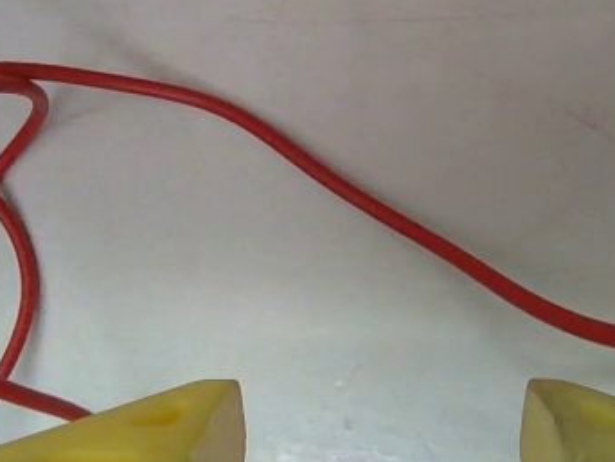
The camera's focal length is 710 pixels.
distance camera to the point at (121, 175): 6 inches.
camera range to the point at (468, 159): 5 inches.
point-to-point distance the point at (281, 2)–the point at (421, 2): 1 inch.
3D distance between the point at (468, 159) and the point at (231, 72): 2 inches.
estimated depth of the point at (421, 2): 5 inches.
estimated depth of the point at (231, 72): 5 inches.
